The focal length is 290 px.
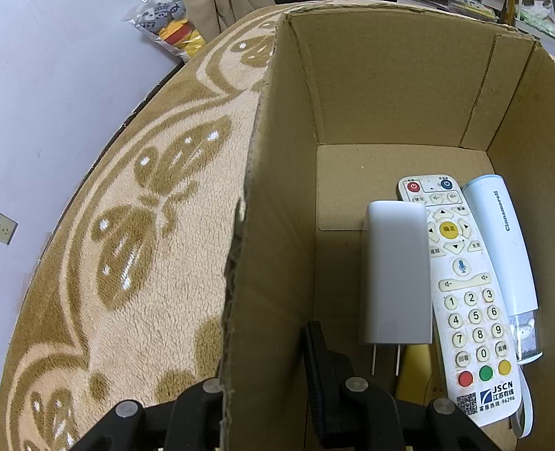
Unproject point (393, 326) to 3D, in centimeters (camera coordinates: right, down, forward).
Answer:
(4.6, 3.8, 10.1)

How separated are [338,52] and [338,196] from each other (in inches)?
3.56

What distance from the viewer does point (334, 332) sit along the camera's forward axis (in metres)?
0.146

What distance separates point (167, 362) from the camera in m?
0.162

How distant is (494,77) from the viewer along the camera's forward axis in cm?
11.3

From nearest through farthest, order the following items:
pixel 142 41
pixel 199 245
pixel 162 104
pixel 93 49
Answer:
pixel 199 245
pixel 162 104
pixel 93 49
pixel 142 41

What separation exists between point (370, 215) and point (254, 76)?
24.3 cm

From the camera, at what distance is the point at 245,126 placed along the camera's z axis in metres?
0.245

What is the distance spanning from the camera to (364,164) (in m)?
0.189

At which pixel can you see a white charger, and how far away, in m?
[395,274], 0.109 m

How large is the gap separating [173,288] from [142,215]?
0.085 m

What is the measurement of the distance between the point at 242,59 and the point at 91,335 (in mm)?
349

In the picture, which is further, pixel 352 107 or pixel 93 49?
pixel 93 49

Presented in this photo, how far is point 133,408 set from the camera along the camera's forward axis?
6.0cm

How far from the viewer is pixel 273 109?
0.091 metres

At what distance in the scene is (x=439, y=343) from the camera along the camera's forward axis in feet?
0.356

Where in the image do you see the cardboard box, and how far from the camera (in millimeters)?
(379, 93), 152 millimeters

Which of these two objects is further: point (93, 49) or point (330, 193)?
point (93, 49)

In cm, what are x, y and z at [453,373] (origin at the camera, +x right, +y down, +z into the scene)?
(7.9, 6.4, 9.7)

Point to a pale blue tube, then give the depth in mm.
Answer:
(506, 260), 115 mm

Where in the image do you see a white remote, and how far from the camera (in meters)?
(467,297), 0.115 meters

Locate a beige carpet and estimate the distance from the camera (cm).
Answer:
[123, 242], 22.7 cm
